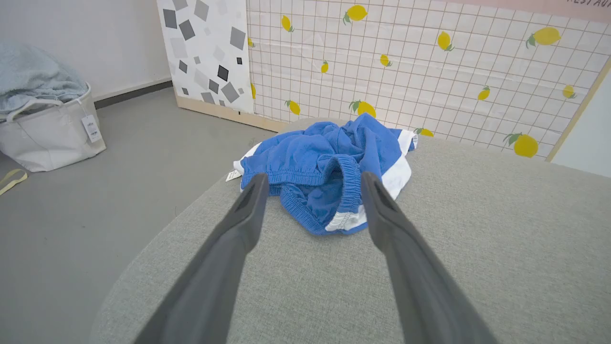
Depth ordering question: the garment near [314, 158] in front of the floor near [120, 191] relative to the camera?

yes

Find the depth of the small white tag near [232, 175].

The small white tag near [232, 175] has a depth from the camera of 351 millimeters.

Which of the spot at [557, 137] and the spot at [286, 290] is at the front, depth-wise?

Out of the spot at [557, 137] and the spot at [286, 290], closest to the camera is the spot at [286, 290].

